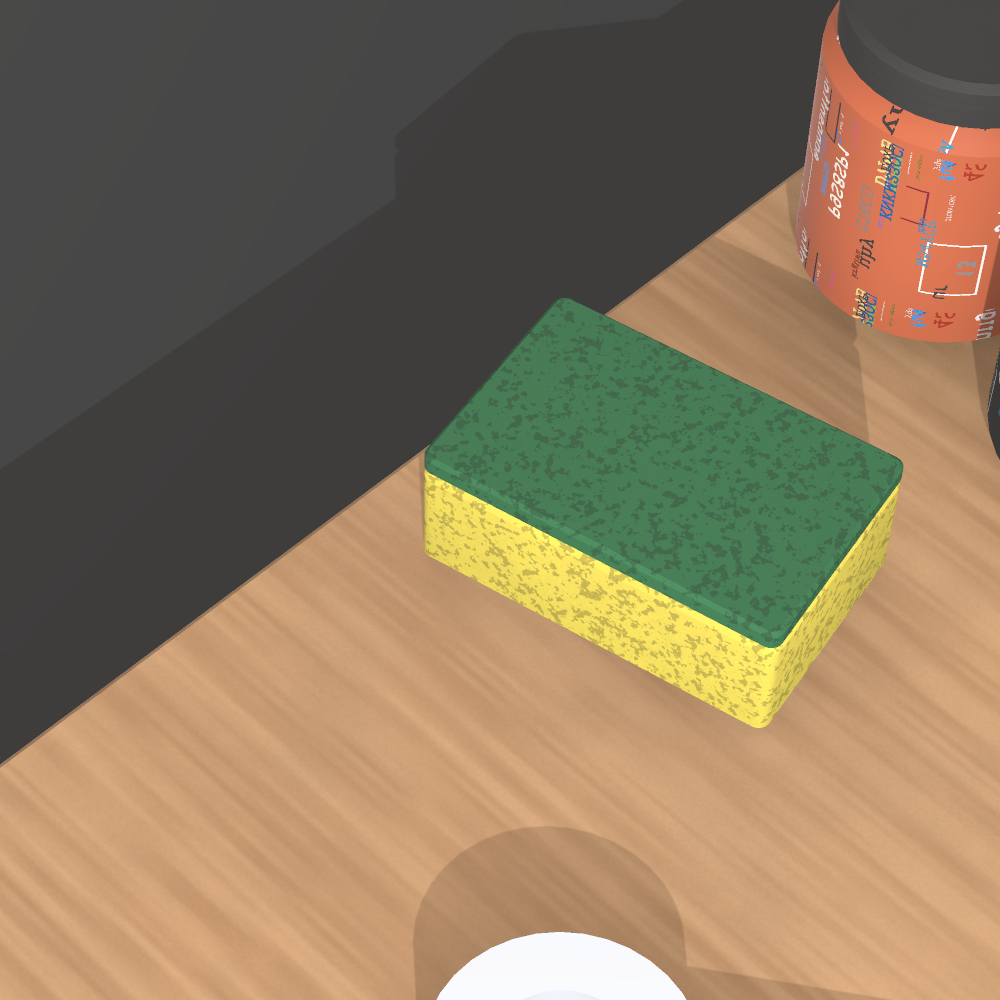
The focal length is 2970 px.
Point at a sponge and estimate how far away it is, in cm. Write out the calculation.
Pixel: (660, 509)
Opposite edges: (466, 403), (852, 606)
Apparent span = √((852 - 466)² + (606 - 403)²) = 436 px
Real span ≈ 10.7 cm
Distance = focal length · real span / apparent span = 2970 · 10.7 / 436 = 72.9 cm
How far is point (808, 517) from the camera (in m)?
0.706
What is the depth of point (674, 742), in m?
0.713
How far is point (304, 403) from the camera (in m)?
0.965
